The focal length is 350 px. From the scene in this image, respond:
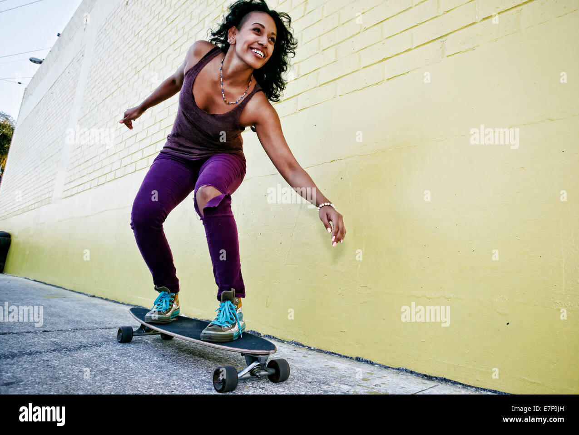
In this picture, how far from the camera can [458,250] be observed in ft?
5.44

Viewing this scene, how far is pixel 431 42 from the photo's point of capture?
193 centimetres

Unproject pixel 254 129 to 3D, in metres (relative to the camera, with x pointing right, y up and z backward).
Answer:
(-0.19, 0.49, -1.95)

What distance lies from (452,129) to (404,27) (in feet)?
2.46

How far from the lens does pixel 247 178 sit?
2.91m

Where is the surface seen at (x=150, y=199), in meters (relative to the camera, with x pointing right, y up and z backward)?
(-0.76, 0.10, -1.90)

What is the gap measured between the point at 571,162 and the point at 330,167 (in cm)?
126

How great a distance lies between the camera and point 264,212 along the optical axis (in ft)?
8.76

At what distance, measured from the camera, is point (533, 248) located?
4.76ft

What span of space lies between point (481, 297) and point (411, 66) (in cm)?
132

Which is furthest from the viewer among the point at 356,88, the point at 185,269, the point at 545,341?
the point at 185,269

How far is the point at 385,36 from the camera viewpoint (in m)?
2.14

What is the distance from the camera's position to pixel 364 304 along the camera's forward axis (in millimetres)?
1950

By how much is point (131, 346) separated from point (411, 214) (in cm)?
170

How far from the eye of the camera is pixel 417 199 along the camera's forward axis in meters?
1.85

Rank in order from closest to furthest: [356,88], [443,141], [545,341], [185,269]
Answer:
1. [545,341]
2. [443,141]
3. [356,88]
4. [185,269]

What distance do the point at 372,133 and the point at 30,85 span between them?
47.0 feet

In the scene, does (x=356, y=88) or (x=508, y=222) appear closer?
(x=508, y=222)

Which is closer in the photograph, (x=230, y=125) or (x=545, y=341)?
(x=545, y=341)

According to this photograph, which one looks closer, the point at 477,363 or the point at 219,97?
the point at 477,363

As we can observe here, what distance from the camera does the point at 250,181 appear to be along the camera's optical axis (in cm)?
288

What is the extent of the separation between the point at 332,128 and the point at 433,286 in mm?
1223
